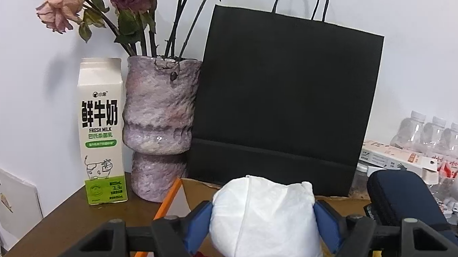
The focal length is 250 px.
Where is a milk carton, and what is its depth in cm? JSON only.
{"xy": [99, 79], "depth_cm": 30.3}
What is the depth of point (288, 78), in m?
0.341
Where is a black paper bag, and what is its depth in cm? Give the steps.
Pixel: (285, 94)
Endpoints: (197, 89), (367, 121)
Size in pixels = √((367 − 197)² + (121 − 89)²) = 173 px
Real size ≈ 25.0 cm
Depth = focal length × real size / size in pixels = 250 × 25.0 / 173 = 36.1 cm
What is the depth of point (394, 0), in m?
0.396
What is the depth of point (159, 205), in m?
0.392
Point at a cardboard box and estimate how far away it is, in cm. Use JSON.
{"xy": [185, 193], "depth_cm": 35.7}
